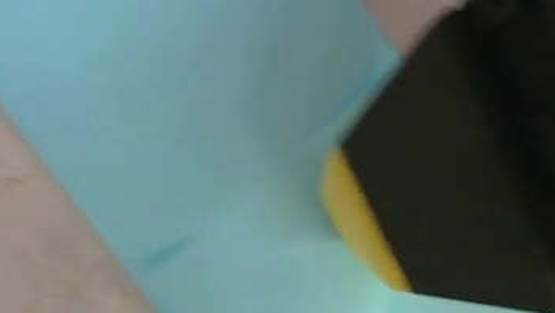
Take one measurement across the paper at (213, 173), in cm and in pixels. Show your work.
Actual size ≈ 9.3 cm
Endpoints: (114, 251), (385, 41)
Apparent size = √((385 - 114)² + (251 - 41)²) = 343 px
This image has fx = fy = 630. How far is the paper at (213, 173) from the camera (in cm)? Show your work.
Distance = focal length · actual size / apparent size = 630 · 9.3 / 343 = 17.1 cm
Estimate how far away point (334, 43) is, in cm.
17.8
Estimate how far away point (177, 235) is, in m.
0.156
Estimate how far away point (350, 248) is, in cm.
17.1
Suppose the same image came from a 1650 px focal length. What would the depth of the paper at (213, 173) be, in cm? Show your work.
Distance = focal length · actual size / apparent size = 1650 · 9.3 / 343 = 44.7 cm
